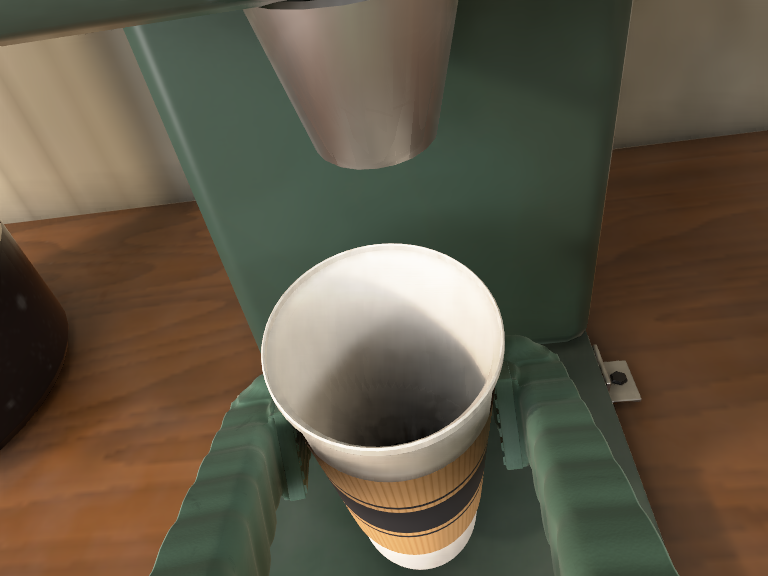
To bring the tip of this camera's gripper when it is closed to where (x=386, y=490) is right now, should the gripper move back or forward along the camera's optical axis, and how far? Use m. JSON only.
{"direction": "back", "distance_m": 0.057}

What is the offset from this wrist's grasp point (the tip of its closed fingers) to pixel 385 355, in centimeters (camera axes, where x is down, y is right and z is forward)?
(-1.8, -0.5, 1.5)

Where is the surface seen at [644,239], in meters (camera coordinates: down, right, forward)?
(-0.037, 0.196, 0.429)

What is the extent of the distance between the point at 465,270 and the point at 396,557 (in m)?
0.120

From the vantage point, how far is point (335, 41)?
0.124 m

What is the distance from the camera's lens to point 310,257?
28.6 centimetres

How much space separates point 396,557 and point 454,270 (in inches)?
4.66

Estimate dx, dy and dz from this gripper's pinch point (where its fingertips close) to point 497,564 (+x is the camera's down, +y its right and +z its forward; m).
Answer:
(0.075, 0.044, 0.022)

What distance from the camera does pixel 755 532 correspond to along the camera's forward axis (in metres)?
0.265

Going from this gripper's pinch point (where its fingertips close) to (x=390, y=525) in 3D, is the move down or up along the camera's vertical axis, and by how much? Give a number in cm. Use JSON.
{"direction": "down", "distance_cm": 3.4}

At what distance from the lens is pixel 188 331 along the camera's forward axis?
42.4 cm

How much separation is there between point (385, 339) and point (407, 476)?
0.080 meters

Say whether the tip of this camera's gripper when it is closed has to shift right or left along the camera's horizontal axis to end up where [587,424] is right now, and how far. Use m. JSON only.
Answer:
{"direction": "right", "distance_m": 0.049}

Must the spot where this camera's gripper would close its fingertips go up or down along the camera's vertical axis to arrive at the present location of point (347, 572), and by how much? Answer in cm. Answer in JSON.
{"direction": "down", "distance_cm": 8.2}

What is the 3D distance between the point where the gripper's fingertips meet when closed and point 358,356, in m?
0.027

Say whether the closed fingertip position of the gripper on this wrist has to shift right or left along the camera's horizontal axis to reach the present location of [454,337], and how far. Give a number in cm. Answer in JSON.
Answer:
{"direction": "right", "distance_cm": 2.2}

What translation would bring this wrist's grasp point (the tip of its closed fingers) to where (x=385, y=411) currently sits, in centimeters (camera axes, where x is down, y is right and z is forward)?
(0.9, -0.5, 3.2)

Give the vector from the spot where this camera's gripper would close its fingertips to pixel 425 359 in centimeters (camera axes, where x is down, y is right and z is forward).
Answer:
(-1.7, 1.2, 1.2)

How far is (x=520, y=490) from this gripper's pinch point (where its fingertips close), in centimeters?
9.1

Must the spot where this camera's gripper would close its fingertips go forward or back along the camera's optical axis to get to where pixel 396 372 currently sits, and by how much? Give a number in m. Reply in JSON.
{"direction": "forward", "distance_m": 0.020}
